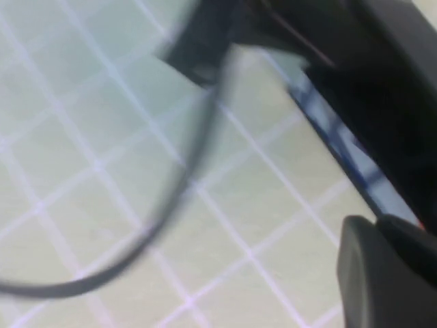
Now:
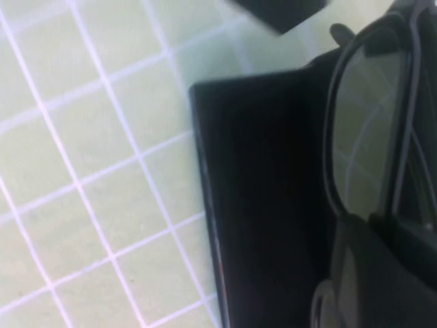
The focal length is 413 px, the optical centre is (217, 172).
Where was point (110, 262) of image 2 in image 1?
[249, 260]
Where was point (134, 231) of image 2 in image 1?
[267, 221]
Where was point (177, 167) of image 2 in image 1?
[297, 143]
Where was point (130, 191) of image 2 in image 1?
[252, 180]
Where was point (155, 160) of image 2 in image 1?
[271, 142]
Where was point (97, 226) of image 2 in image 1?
[227, 224]
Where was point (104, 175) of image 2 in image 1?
[222, 169]
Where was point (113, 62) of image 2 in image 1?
hidden
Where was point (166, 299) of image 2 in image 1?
[322, 293]
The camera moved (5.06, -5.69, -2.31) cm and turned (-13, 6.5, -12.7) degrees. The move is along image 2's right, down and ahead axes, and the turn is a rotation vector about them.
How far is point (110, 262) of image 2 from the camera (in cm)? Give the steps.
Same point in image 1: (249, 260)
Lens distortion: small
With the camera's turn undone = (249, 260) rotated by (13, -6.5, 12.7) degrees = (193, 165)
Parallax in y = 165 - 262 = -97 px
Pixels from centre = 165 - 172 = -7 px
Depth = (focal length × move down - pixels from centre × move ahead) / parallax = (413 × (-5.69) - (-7) × (-2.31)) / (-97) = (-2349.97 - 16.17) / (-97) = -2366.14 / (-97) = 24.4 cm
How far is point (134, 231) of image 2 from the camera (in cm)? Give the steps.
Same point in image 1: (267, 221)
Lens distortion: small
With the camera's turn undone = (267, 221) rotated by (13, -6.5, 12.7) degrees = (218, 132)
Parallax in y = 132 - 231 = -99 px
Pixels from centre = 132 - 172 = -40 px
Depth = (focal length × move down - pixels from centre × move ahead) / parallax = (413 × (-5.69) - (-40) × (-2.31)) / (-99) = (-2349.97 - 92.4) / (-99) = -2442.37 / (-99) = 24.7 cm
